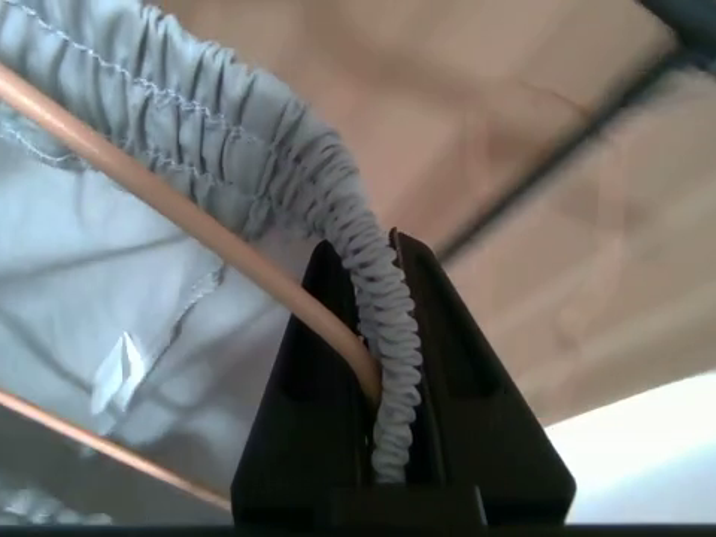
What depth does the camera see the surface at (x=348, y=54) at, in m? 0.612 m.
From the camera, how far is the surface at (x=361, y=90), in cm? 65.7 cm.
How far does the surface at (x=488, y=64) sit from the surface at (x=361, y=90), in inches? 6.6 in.
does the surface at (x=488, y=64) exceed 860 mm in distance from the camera No.
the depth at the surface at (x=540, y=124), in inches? 28.5 in.
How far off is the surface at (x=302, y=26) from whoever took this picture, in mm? 579 mm.
